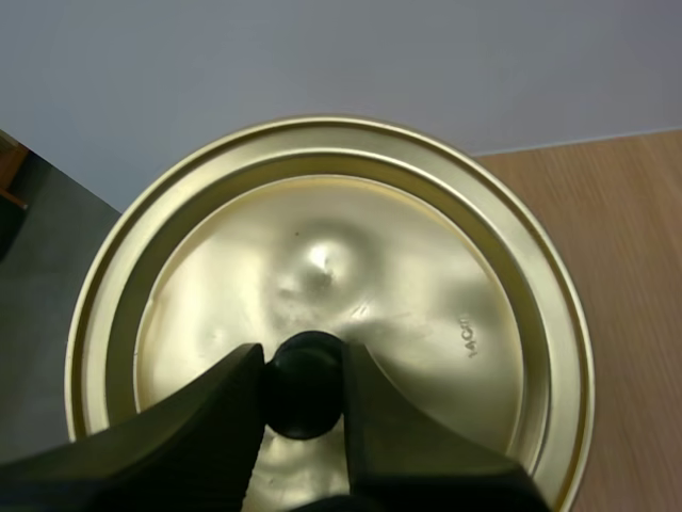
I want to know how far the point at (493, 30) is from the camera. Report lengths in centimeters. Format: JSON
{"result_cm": 26.1}
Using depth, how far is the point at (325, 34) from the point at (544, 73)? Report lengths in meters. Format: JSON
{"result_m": 0.153}
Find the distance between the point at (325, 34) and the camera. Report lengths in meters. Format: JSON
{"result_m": 0.269}
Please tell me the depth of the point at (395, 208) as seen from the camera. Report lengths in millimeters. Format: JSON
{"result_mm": 149}
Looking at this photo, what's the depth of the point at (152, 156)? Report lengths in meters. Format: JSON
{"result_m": 0.385}
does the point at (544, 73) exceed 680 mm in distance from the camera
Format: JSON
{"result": false}
